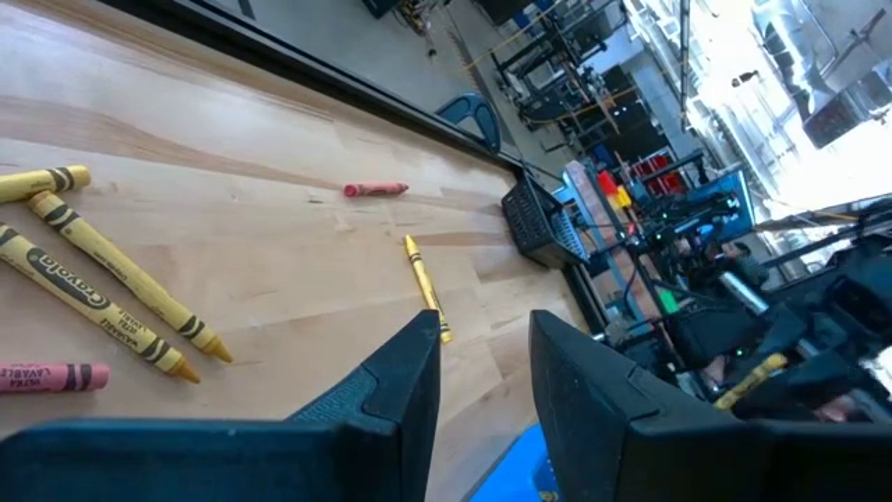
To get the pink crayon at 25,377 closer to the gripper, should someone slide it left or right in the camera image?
right

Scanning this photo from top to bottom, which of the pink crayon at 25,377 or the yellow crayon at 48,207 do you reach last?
the pink crayon

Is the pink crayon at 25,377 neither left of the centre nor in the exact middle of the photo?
no

